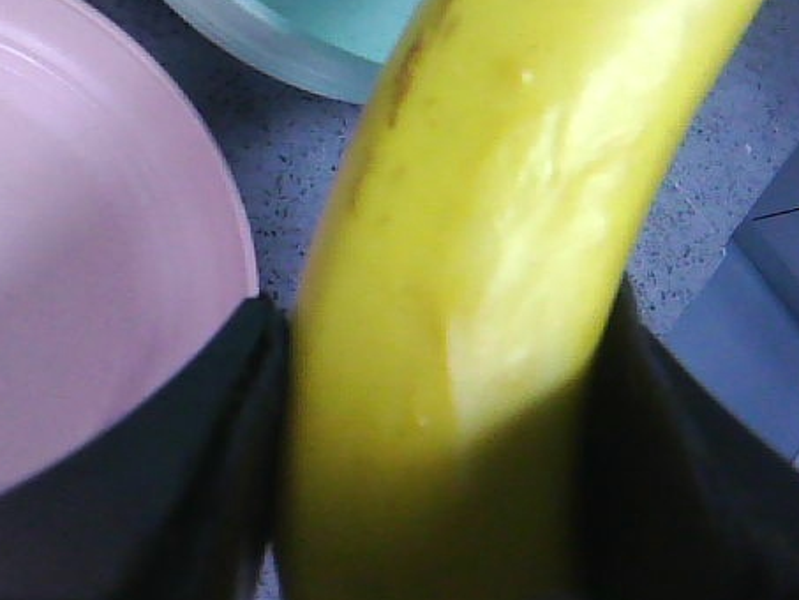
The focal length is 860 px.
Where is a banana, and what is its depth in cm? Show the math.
Pixel: (547, 76)
Opposite edges: (359, 127), (634, 236)
Size in the image = sqrt((634 - 359)^2 + (236 - 127)^2) = 296 px
Physical size: about 3.7 cm
Depth = focal length * physical size / size in the image = 860 * 3.7 / 296 = 10.8 cm
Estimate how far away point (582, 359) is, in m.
0.106
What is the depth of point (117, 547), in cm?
6.5
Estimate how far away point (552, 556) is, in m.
0.104
